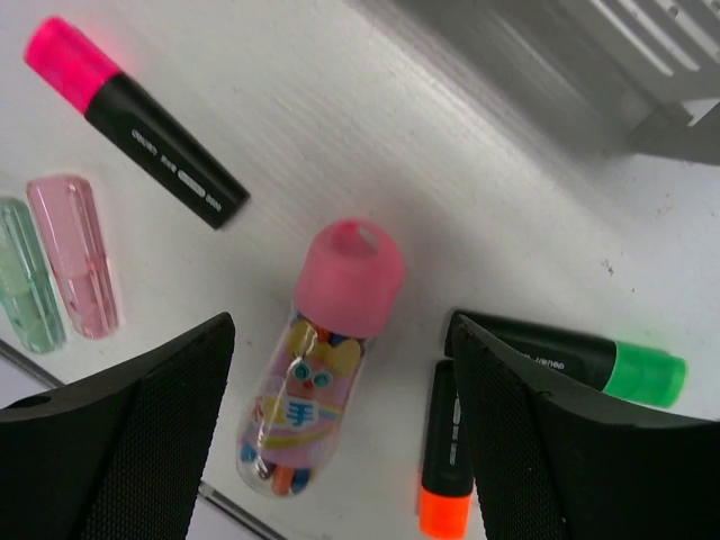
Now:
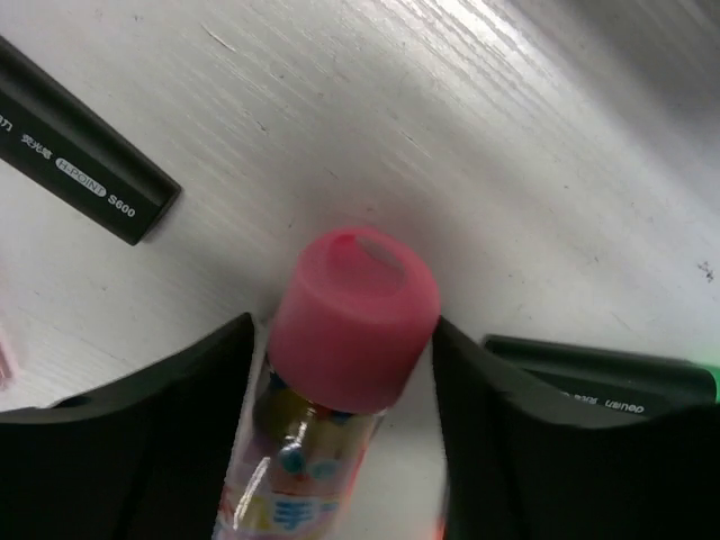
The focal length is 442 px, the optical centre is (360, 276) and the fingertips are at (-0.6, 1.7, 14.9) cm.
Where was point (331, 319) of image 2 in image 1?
[330, 269]
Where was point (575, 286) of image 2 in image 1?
[514, 274]
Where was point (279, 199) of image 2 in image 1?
[311, 204]
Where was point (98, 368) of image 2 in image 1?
[175, 320]
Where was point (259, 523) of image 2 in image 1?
[276, 419]
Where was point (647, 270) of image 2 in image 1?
[565, 264]
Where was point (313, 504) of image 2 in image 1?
[314, 407]
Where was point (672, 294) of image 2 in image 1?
[585, 283]
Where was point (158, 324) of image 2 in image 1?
[220, 287]
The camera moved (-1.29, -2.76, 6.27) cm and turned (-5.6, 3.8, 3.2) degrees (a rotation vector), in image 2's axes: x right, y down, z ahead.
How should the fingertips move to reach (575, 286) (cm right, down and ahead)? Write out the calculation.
Match in image 1: (514, 274)
Lens distortion: small
Without the rotation = (514, 274) rotated by (5.6, -3.8, -3.2) degrees = (481, 223)
Parallax in x = 481 - 575 = -94 px
Pixels from centre = 481 - 360 = 121 px
Depth = (focal length · move right - pixels from centre · move ahead) / parallax = (442 · (-1.29) - 121 · 6.27) / (-94) = (-570.18 - 758.67) / (-94) = -1328.85 / (-94) = 14.1 cm
Right of the camera = (x - centre x) · depth / focal length = (575 - 360) · 14.1 / 442 = 6.9 cm
Down from the camera = (y - centre y) · depth / focal length = (286 - 276) · 14.1 / 442 = 0.3 cm
Offset = (right, down, depth) - fingertips = (6.9, 0.3, 14.1) - (-0.6, 1.7, 14.9) = (7.5, -1.4, -0.8) cm
If I closed now, would that point be between the fingertips? no
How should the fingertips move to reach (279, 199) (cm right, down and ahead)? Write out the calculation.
Match in image 1: (311, 204)
Lens distortion: small
Without the rotation = (311, 204) rotated by (5.6, -3.8, -3.2) degrees = (274, 162)
Parallax in y = 162 - 199 = -37 px
Pixels from centre = 162 - 276 = -114 px
Depth = (focal length · move down - pixels from centre · move ahead) / parallax = (442 · (-2.76) - (-114) · 6.27) / (-37) = (-1219.92 - (-714.78)) / (-37) = -505.14 / (-37) = 13.7 cm
Right of the camera = (x - centre x) · depth / focal length = (279 - 360) · 13.7 / 442 = -2.5 cm
Down from the camera = (y - centre y) · depth / focal length = (199 - 276) · 13.7 / 442 = -2.4 cm
Offset = (right, down, depth) - fingertips = (-2.5, -2.4, 13.7) - (-0.6, 1.7, 14.9) = (-1.9, -4.1, -1.2) cm
If I closed now, would that point be between the fingertips? no
